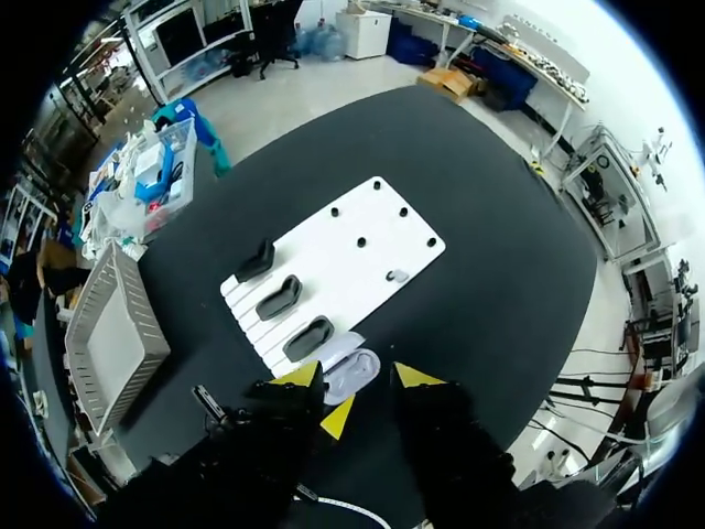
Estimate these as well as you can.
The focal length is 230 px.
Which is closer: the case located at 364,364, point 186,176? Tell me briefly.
The closer one is the case located at 364,364.
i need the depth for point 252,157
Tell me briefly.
Its depth is about 36.7 centimeters.
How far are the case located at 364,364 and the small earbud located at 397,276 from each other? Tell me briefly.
Just about 15.1 centimeters.
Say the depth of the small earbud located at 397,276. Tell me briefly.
About 28.1 centimeters from the camera.
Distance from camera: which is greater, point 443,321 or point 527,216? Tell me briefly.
Point 527,216 is deeper.
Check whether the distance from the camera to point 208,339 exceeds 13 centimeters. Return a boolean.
true
